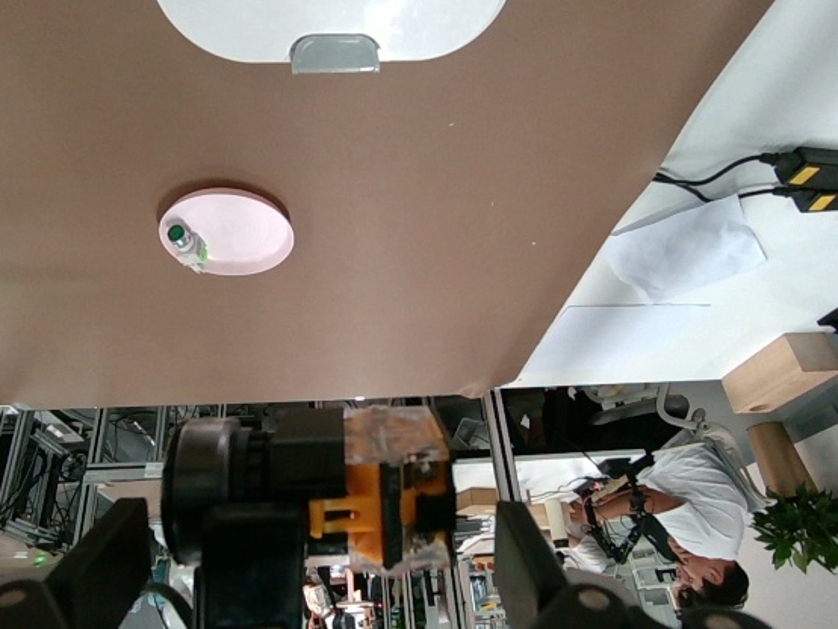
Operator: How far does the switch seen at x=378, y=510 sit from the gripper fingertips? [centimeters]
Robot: 4.0 centimeters
